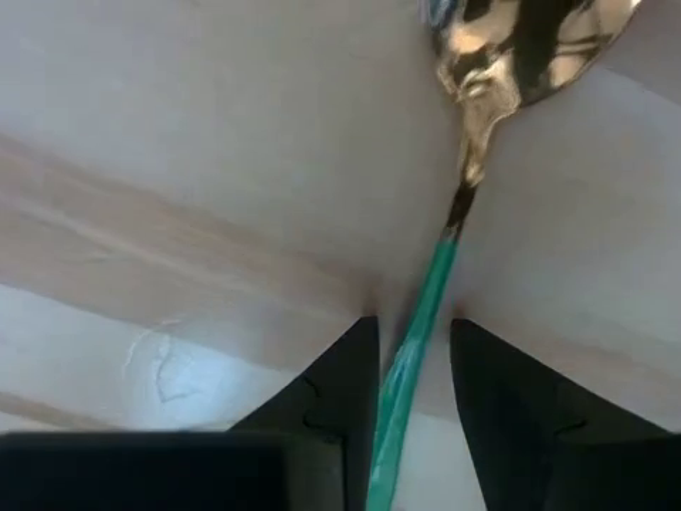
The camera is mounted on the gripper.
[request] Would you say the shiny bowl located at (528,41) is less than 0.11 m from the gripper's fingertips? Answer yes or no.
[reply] Yes.
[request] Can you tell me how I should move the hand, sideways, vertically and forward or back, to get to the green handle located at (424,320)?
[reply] Right: 0.001 m, up: 0.008 m, back: 0.005 m.
